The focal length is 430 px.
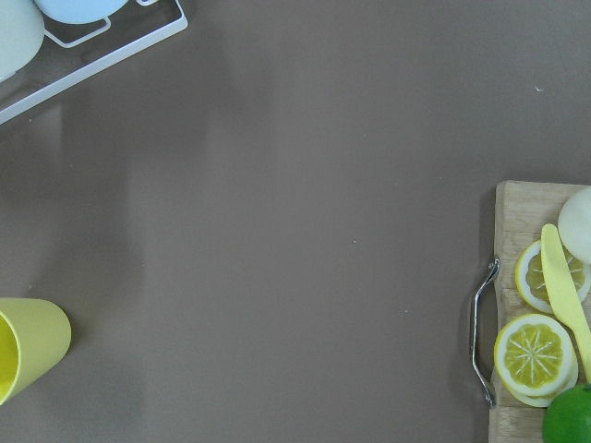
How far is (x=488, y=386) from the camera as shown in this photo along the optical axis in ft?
1.100

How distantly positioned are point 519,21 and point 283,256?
0.922 feet

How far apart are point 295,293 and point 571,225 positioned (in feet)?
0.696

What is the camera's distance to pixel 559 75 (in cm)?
35.9

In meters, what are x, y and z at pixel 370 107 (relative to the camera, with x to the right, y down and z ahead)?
(0.062, -0.097, 0.358)

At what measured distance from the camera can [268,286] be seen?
0.349 m

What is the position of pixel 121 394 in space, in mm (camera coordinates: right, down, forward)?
(-140, 137, 344)

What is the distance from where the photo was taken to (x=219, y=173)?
0.355 metres

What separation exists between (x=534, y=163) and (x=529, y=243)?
2.73 inches

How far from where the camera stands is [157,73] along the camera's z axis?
0.361 metres

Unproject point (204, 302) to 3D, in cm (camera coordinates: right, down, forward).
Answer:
(-7.4, 6.3, 34.8)

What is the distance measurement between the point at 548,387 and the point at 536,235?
0.112m

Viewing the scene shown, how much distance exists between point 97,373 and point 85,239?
0.109 metres

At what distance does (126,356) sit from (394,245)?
23.5cm

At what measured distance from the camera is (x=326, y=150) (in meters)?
0.356

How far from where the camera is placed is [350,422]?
0.341 metres

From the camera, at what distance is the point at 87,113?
1.180 feet

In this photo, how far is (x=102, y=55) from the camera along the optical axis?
36.2cm
